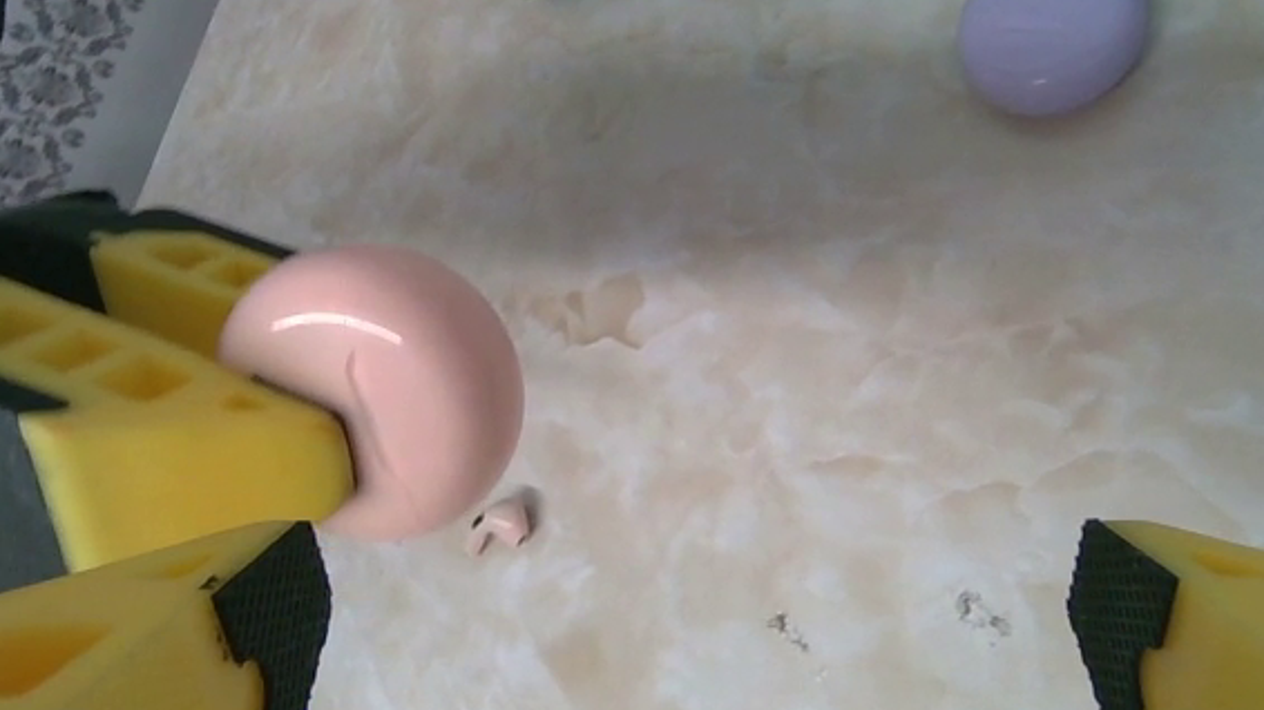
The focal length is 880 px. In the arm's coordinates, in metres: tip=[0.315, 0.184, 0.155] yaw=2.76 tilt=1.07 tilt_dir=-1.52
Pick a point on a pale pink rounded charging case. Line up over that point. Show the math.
Pale pink rounded charging case: pixel (371, 331)
Spot straight below the gripper: (1086, 620)
Error right in the picture ≈ -0.049 m
Error up in the picture ≈ 0.034 m
Picture right, in the arm's axes = (cos(yaw), sin(yaw)) = (cos(2.76), sin(2.76)) = (-0.928, 0.372)
Picture up, in the arm's axes = (-sin(yaw), cos(yaw)) = (-0.372, -0.928)
Move = error right × picture right + error up × picture up = -0.049 × (-0.928, 0.372) + 0.034 × (-0.372, -0.928) = (0.033, -0.050) m
Goal = tip + move = (0.315, 0.184) + (0.033, -0.050) = (0.348, 0.134) m
Length of the move = √(0.033² + (-0.050)²) = 0.060 m
Lined up to begin with (within 0.02 m)? 0.060 ≥ 0.02, so no
